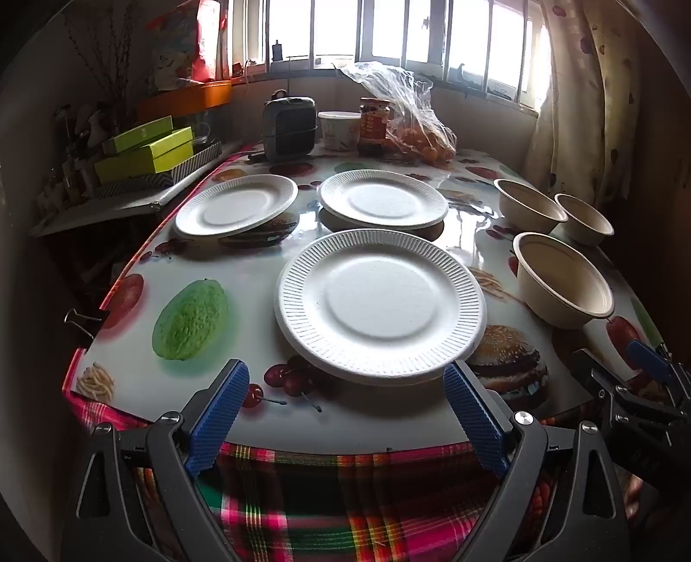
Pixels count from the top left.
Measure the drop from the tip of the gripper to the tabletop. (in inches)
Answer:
Approx. 1.7 inches.
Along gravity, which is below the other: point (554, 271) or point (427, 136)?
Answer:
Point (554, 271).
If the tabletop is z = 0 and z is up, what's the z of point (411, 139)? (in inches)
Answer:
Approx. 1.8 inches.
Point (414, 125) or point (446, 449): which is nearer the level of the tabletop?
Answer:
Point (446, 449).
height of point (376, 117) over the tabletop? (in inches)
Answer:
Approx. 3.6 inches.
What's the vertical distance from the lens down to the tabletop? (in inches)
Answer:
Approx. 6.3 inches.
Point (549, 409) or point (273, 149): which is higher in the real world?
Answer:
Point (273, 149).
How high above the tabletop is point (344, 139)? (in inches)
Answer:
Approx. 1.2 inches.
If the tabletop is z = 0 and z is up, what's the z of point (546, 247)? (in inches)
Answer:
Approx. 1.4 inches.
